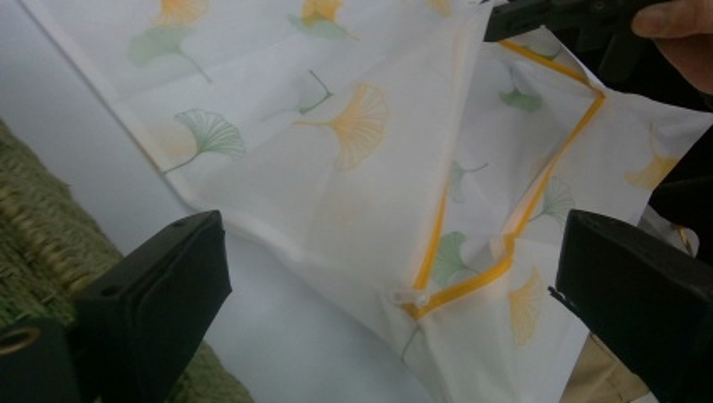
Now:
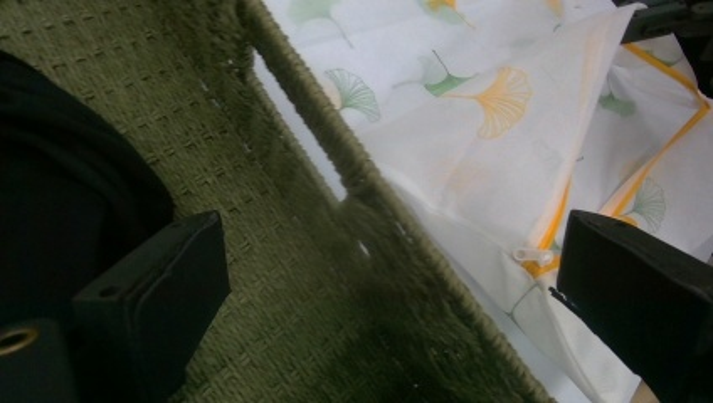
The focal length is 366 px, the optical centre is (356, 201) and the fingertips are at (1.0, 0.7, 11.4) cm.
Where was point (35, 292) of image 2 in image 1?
out of view
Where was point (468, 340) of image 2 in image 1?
out of view
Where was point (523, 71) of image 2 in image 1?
[379, 88]
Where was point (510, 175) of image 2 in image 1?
[378, 209]
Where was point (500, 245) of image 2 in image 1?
[377, 288]
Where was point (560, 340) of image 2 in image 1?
[444, 388]
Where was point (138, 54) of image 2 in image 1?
out of view
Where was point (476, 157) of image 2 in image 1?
[338, 192]
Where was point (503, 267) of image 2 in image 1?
[384, 312]
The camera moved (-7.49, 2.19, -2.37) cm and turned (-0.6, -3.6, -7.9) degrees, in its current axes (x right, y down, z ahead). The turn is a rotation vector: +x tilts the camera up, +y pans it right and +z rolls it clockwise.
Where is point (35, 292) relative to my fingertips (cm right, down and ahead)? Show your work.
In image 1: out of view, so can't triangulate
Depth ≈ 13.9 cm
Right of the camera = (x - centre x) × depth / focal length = (35 - 356) × 13.9 / 366 = -12.2 cm
Down from the camera = (y - centre y) × depth / focal length = (292 - 201) × 13.9 / 366 = 3.5 cm
From the fingertips = (right, down, depth) - fingertips = (-12.2, 3.5, 13.9) - (1.0, 0.7, 11.4) = (-13.2, 2.8, 2.5) cm
Between the fingers? no
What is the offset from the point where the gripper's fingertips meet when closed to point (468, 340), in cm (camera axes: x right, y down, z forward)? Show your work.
In image 1: out of view, so can't triangulate
Depth ≈ 13.6 cm
Right of the camera = (x - centre x) × depth / focal length = (468 - 356) × 13.6 / 366 = 4.2 cm
Down from the camera = (y - centre y) × depth / focal length = (340 - 201) × 13.6 / 366 = 5.2 cm
From the fingertips = (right, down, depth) - fingertips = (4.2, 5.2, 13.6) - (1.0, 0.7, 11.4) = (3.2, 4.5, 2.2) cm
Between the fingers? no
